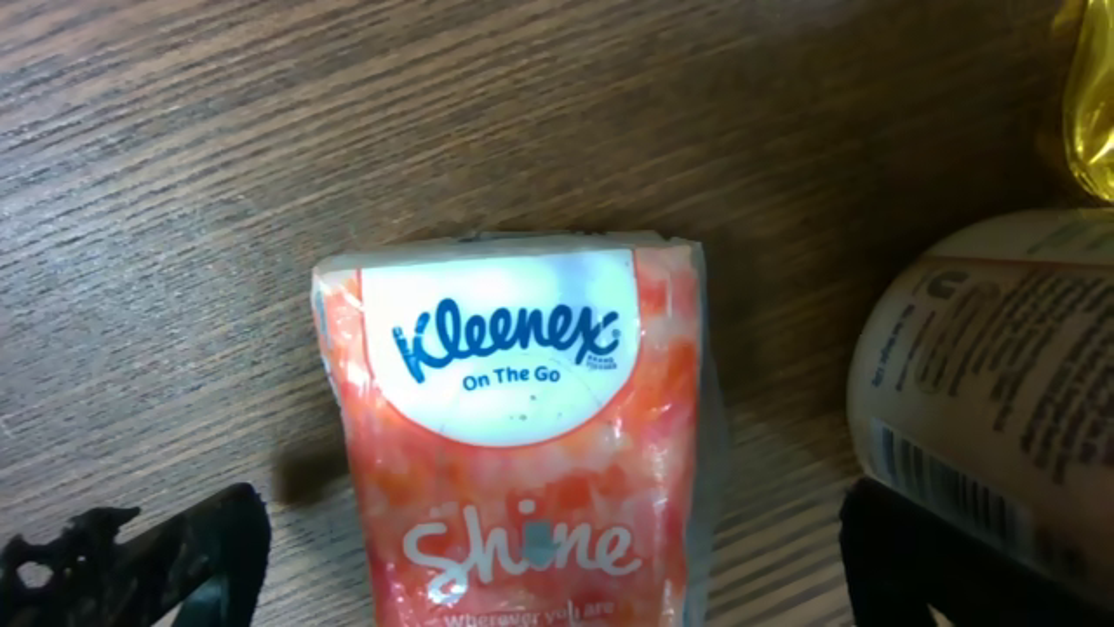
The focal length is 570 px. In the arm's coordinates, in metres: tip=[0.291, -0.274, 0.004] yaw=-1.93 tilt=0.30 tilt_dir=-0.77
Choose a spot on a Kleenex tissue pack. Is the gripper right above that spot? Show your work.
Kleenex tissue pack: pixel (521, 434)
Going straight down, the gripper lands at: (553, 515)
Error right in the picture ~ -0.006 m
Error up in the picture ~ 0.020 m
Picture right, in the arm's axes = (cos(yaw), sin(yaw)) = (cos(-1.93), sin(-1.93)) = (-0.352, -0.936)
Picture up, in the arm's axes = (-sin(yaw), cos(yaw)) = (0.936, -0.352)
Move = error right * picture right + error up * picture up = -0.006 * (-0.352, -0.936) + 0.020 * (0.936, -0.352) = (0.021, -0.001) m
Goal = tip + move = (0.291, -0.274) + (0.021, -0.001) = (0.312, -0.275) m
Length of the move = sqrt(0.021**2 + (-0.001)**2) = 0.021 m
Lined up (within 0.02 m)? 0.021 >= 0.02, so no
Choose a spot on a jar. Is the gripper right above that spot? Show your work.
Jar: pixel (975, 401)
Going straight down, the gripper lands at: (553, 515)
Error right in the picture ~ 0.058 m
Error up in the picture ~ 0.025 m
Picture right, in the arm's axes = (cos(yaw), sin(yaw)) = (cos(-1.93), sin(-1.93)) = (-0.352, -0.936)
Picture up, in the arm's axes = (-sin(yaw), cos(yaw)) = (0.936, -0.352)
Move = error right * picture right + error up * picture up = 0.058 * (-0.352, -0.936) + 0.025 * (0.936, -0.352) = (0.003, -0.063) m
Goal = tip + move = (0.291, -0.274) + (0.003, -0.063) = (0.294, -0.337) m
Length of the move = sqrt(0.003**2 + (-0.063)**2) = 0.063 m
Lined up (within 0.02 m)? 0.063 >= 0.02, so no
